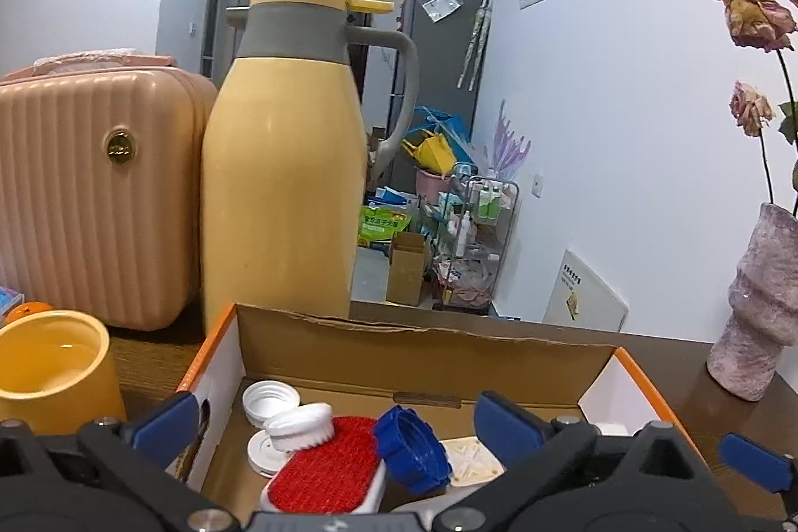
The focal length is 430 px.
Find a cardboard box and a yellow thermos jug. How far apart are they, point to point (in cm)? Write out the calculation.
Cardboard box: at (408, 256), depth: about 202.4 cm
Yellow thermos jug: at (286, 151), depth: about 30.0 cm
Difference in the image plane: about 37.5 cm
Depth difference = 202.4 - 30.0 = 172.4 cm
Total distance = sqrt(difference in the image plane^2 + depth difference^2) = sqrt(37.5^2 + 172.4^2) = 176.4 cm
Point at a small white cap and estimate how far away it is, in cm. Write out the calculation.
Pixel: (299, 428)
Edge pixels: (270, 438), (331, 418)
Apparent span = sqrt((331 - 270)^2 + (438 - 418)^2) = 64 px
Actual span: about 3.7 cm
Depth = focal length * actual span / apparent span = 430 * 3.7 / 64 = 24.9 cm
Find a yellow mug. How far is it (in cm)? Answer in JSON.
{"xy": [44, 371], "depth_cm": 25.9}
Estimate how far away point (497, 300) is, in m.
1.979
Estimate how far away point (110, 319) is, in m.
0.357
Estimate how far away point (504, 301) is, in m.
1.898
